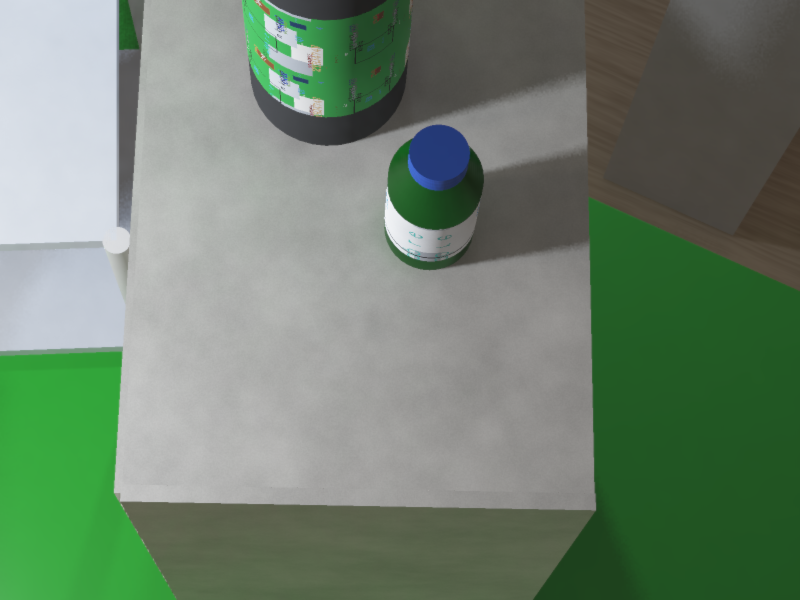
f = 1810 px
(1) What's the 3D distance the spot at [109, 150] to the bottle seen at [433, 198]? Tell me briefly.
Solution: ~0.48 m
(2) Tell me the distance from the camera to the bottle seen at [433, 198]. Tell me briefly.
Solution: The depth is 0.90 m.
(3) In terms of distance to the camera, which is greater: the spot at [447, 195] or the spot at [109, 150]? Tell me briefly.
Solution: The spot at [109, 150] lies farther out.
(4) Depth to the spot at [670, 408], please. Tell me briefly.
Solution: The depth is 1.56 m.
